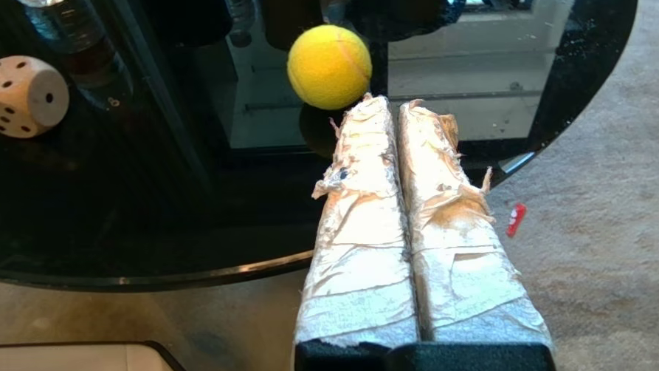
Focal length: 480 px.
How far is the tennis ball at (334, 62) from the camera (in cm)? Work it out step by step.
Real span ≈ 6.7 cm
Edge pixels: (299, 98), (360, 36)
Span in the image = √((360 - 299)² + (98 - 36)²) = 87 px
Distance from the camera = focal length · real span / span in the image = 480 · 6.7 / 87 = 37.0 cm
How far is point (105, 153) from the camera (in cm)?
37.9
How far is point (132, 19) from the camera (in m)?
0.49
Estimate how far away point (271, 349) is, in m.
0.70
